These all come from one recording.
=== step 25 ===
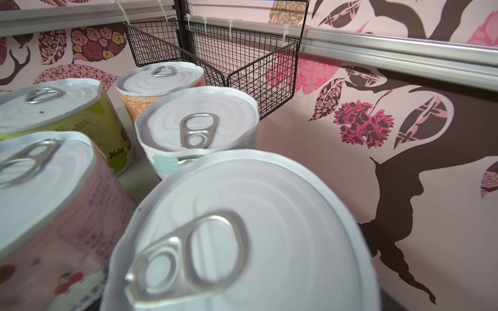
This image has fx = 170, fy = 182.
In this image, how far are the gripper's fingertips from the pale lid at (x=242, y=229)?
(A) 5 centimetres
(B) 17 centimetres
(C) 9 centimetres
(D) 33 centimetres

A

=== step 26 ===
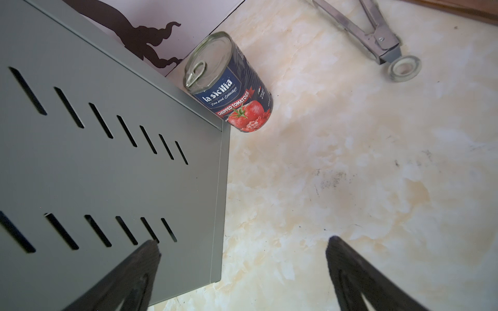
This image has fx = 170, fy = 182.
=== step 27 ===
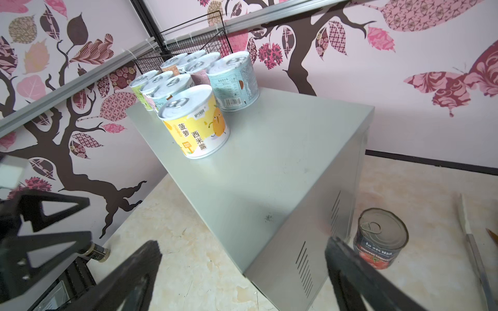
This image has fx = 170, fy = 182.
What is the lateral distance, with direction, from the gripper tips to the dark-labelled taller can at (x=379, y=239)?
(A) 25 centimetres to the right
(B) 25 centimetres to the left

A

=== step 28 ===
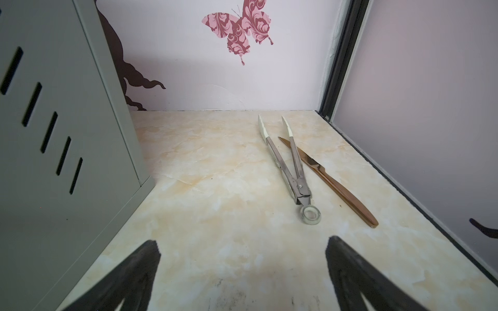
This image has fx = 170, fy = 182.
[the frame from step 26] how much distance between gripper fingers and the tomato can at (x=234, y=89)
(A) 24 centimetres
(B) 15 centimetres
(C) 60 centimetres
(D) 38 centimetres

B

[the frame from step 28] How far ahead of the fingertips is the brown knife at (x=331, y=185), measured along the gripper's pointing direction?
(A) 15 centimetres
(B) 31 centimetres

A

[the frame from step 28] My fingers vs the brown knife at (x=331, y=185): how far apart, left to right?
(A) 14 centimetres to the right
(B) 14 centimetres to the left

A

